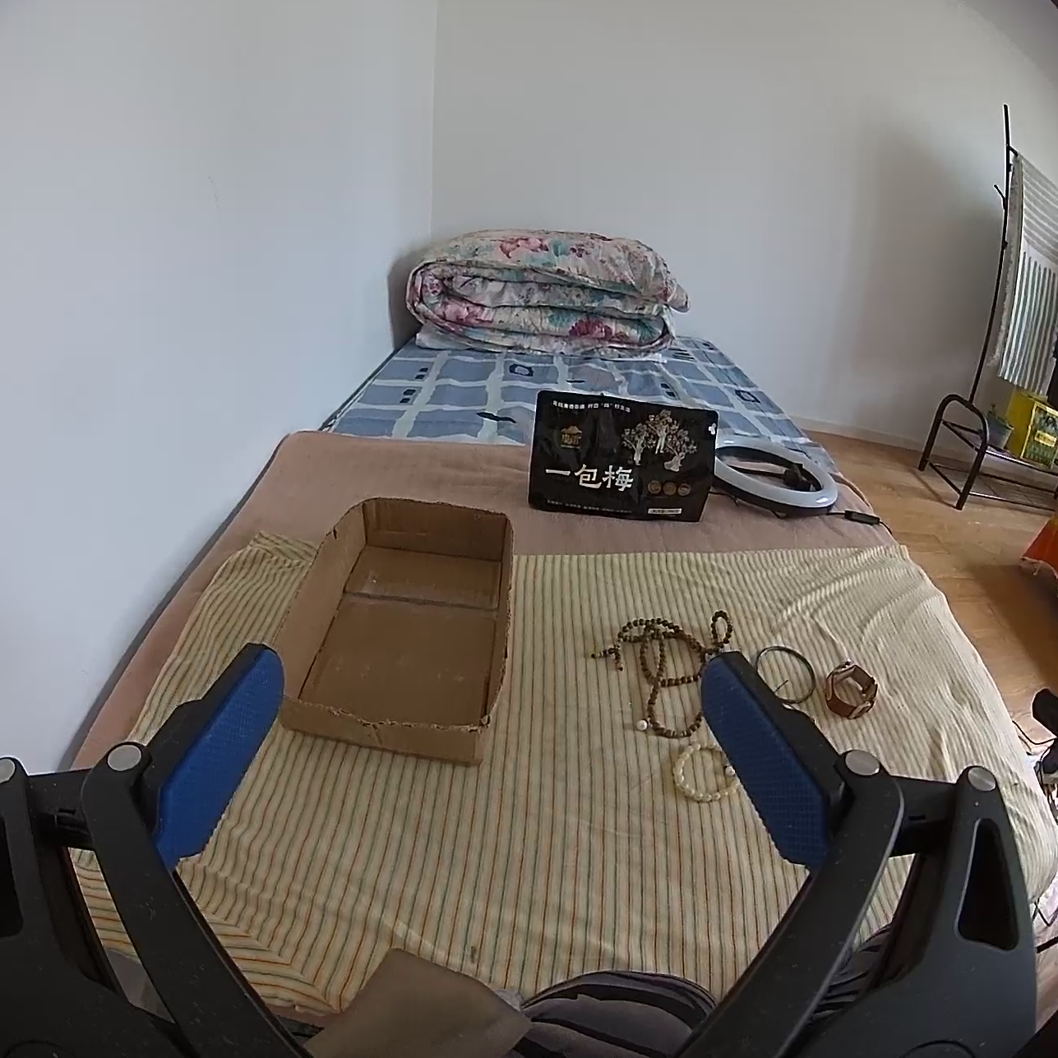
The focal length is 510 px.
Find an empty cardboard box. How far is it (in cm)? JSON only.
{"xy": [403, 639], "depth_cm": 44.5}
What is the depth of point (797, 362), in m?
1.68
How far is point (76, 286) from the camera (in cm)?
29.7
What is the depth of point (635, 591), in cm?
51.5
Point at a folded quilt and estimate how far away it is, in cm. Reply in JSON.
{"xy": [542, 294], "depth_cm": 123.1}
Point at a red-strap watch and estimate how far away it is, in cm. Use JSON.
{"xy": [851, 689], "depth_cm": 38.6}
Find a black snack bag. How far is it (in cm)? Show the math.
Pixel: (621, 467)
Edges: (616, 517), (629, 398)
Span in the image = sqrt((629 - 616)^2 + (517 - 398)^2) = 120 px
Real span: about 15.1 cm
Depth = focal length * real span / span in the image = 510 * 15.1 / 120 = 64.2 cm
